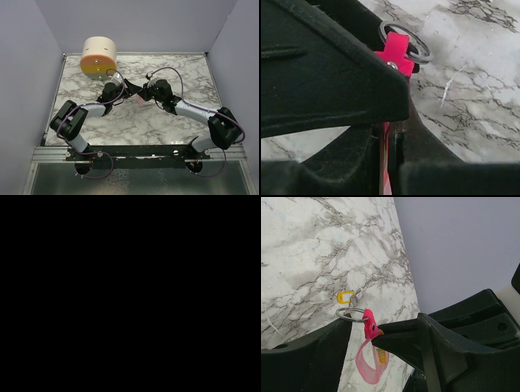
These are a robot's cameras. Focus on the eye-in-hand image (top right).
greater camera distance (point (266, 139), point (507, 157))	Point (266, 139)
more distant of point (349, 113) / point (469, 18)	Point (469, 18)
sensor-to-point (384, 112) distance	10.4 cm
point (315, 83) distance to camera	10.1 cm
point (277, 32) camera range	9.7 cm
